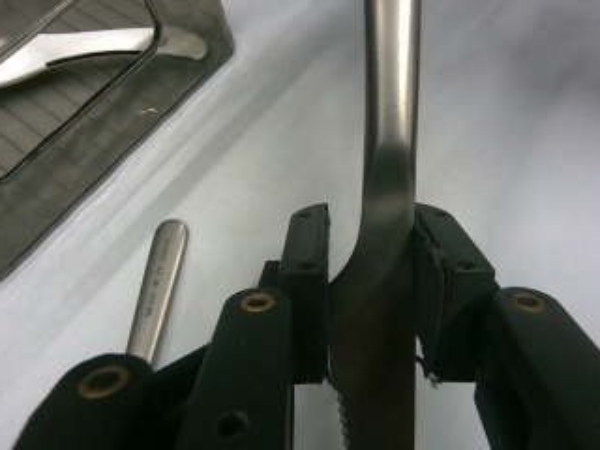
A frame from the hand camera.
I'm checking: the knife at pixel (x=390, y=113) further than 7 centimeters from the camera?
yes
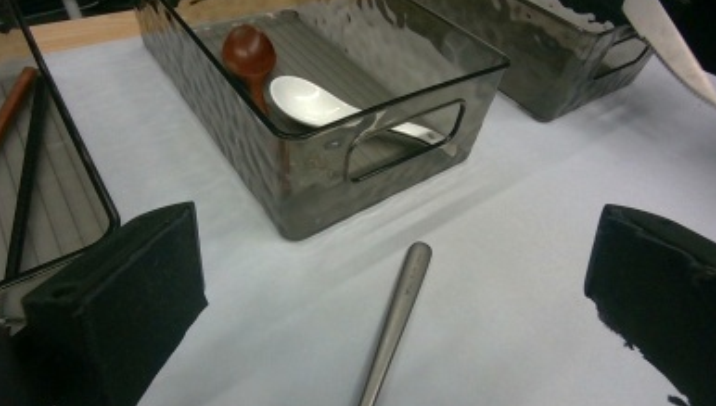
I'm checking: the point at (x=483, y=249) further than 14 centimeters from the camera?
yes
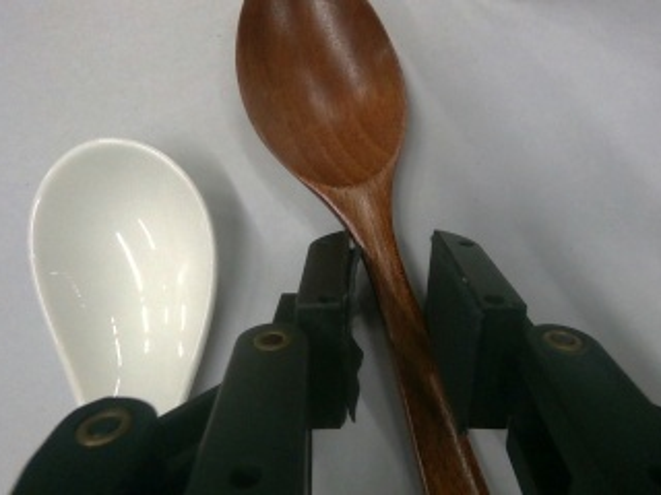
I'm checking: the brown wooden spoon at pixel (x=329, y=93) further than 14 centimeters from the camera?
no
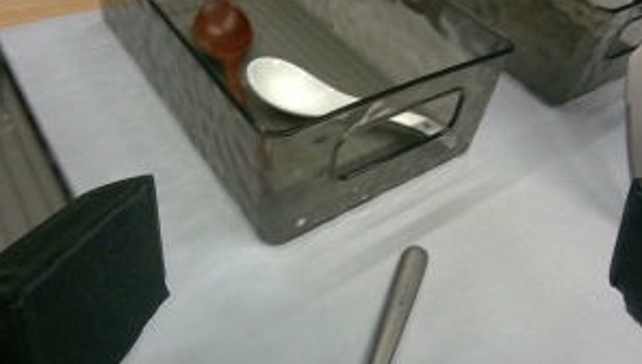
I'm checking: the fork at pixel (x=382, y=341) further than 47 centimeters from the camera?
no
